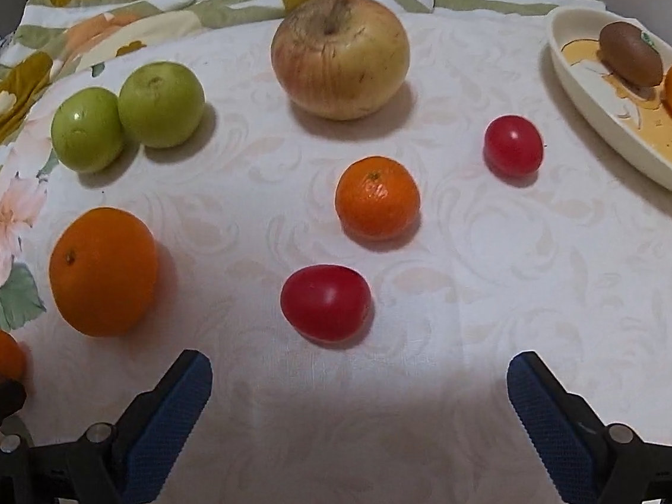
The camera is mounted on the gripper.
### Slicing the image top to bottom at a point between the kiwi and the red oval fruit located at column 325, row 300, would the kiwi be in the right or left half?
Right.

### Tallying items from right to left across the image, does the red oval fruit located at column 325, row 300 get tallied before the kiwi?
No.

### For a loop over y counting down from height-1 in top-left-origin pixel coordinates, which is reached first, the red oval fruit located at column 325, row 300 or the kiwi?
The red oval fruit.

